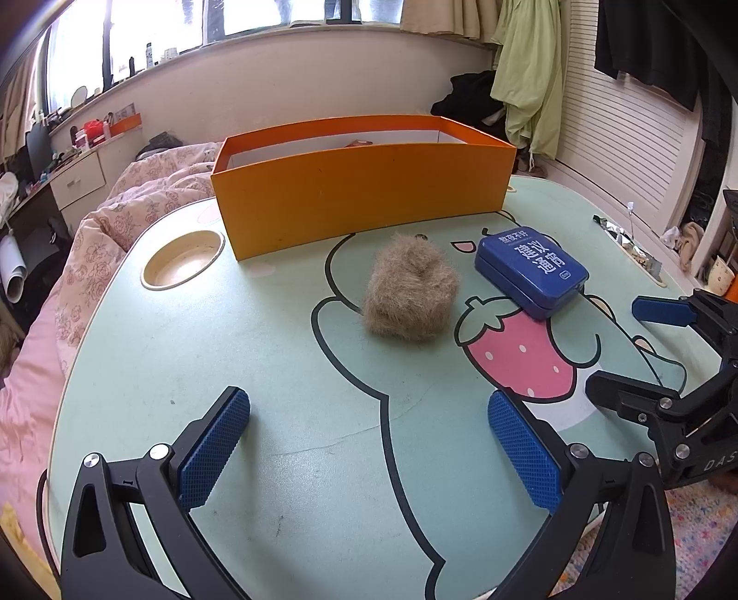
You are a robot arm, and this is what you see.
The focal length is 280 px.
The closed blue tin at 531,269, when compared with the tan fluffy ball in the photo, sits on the right.
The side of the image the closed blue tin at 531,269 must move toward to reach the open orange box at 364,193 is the left.
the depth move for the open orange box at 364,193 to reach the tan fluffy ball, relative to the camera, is closer
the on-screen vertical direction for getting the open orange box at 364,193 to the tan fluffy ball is down
